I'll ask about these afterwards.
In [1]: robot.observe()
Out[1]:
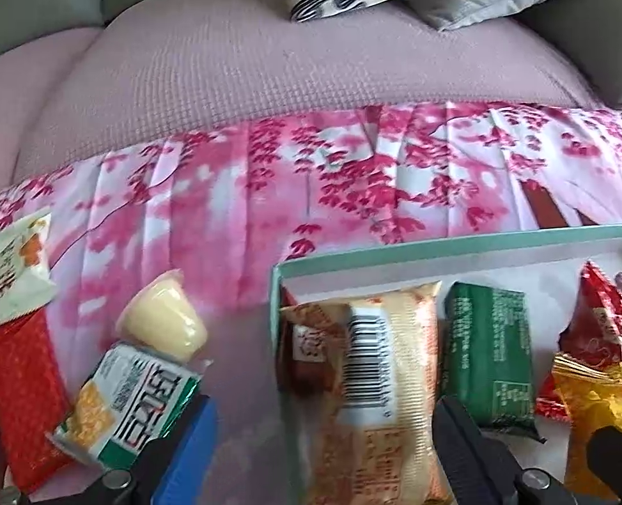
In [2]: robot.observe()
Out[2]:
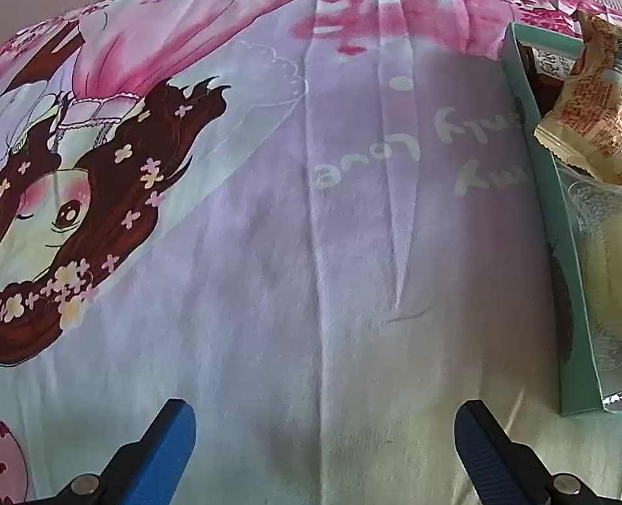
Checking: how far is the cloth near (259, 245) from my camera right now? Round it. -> 17 cm
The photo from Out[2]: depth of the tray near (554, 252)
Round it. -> 15 cm
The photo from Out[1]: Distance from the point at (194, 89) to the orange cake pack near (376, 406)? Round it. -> 34 cm
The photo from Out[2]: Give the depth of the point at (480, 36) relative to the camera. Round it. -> 23 cm
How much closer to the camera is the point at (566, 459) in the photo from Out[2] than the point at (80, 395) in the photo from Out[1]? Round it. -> 4 cm
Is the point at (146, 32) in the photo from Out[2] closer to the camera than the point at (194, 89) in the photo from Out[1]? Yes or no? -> yes
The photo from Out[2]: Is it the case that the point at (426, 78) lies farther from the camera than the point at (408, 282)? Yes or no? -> yes
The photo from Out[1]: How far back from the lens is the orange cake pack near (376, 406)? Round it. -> 12 cm
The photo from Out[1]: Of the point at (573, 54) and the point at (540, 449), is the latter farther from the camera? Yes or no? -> no
